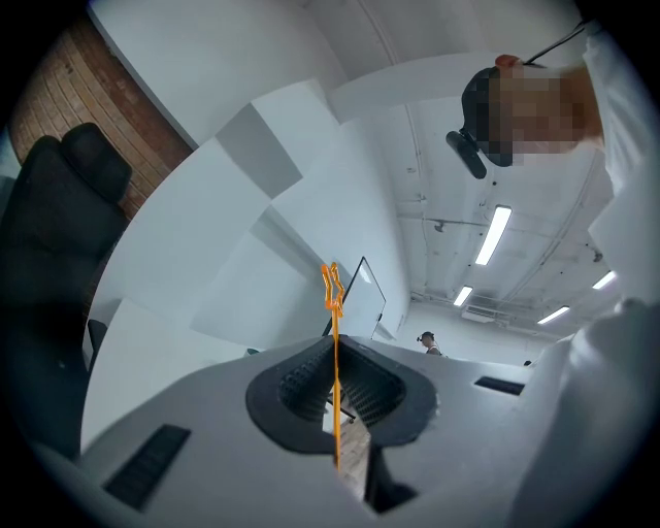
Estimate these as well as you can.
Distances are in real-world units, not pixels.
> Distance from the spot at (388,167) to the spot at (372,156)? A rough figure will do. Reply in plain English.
From the spot at (372,156) to the spot at (388,167) it is 0.4 metres.
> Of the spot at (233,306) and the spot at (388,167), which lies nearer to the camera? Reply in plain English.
Of the spot at (233,306) and the spot at (388,167), the camera is closer to the spot at (233,306).
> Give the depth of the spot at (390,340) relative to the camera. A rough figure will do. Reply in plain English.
Along the camera's viewing axis, the spot at (390,340) is 4.1 metres out.
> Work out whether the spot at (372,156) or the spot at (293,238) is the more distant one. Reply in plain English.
From the camera's viewpoint, the farther of the spot at (372,156) and the spot at (293,238) is the spot at (372,156).
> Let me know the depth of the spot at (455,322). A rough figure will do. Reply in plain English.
The range from the camera to the spot at (455,322) is 4.0 metres.
